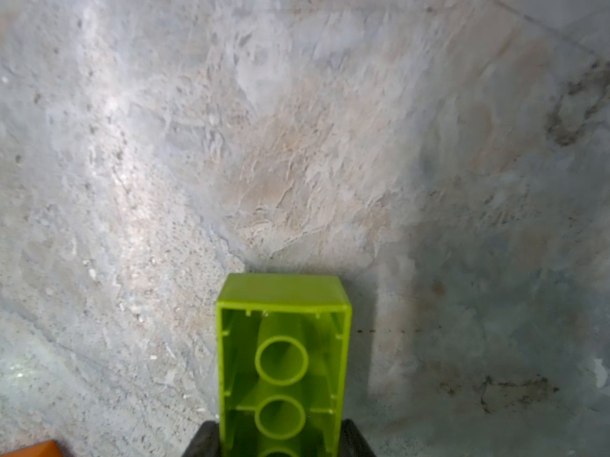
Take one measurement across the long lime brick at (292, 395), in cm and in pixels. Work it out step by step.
Actual span ≈ 3.3 cm
Opposite edges: (220, 394), (342, 397)
Span in the image = √((342 − 220)² + (397 − 394)²) = 122 px
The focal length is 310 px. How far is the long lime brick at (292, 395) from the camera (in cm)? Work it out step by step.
Depth = focal length × actual span ÷ span in the image = 310 × 3.3 ÷ 122 = 8.4 cm
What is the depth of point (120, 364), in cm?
11.0
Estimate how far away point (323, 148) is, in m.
0.091
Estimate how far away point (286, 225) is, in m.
0.097
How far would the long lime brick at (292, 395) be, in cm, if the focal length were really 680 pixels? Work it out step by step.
Depth = focal length × actual span ÷ span in the image = 680 × 3.3 ÷ 122 = 18.4 cm
